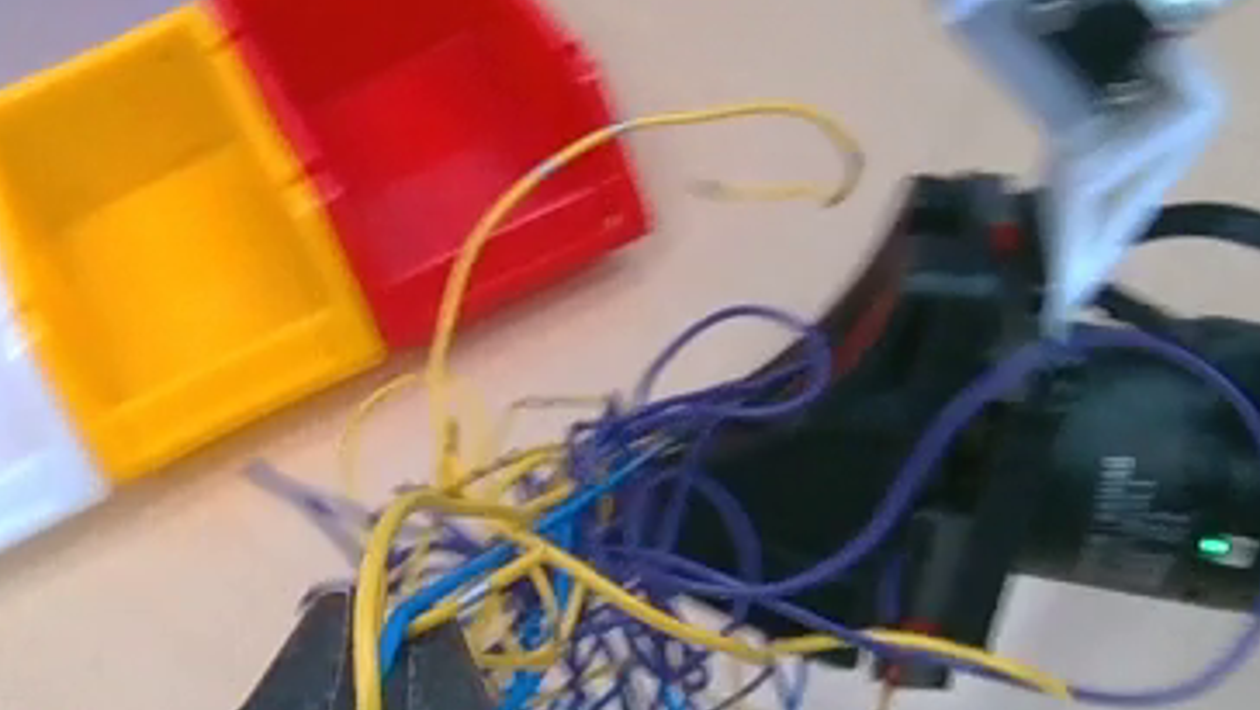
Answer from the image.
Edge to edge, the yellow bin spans 11.9 cm.
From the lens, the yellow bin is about 62.0 cm away.
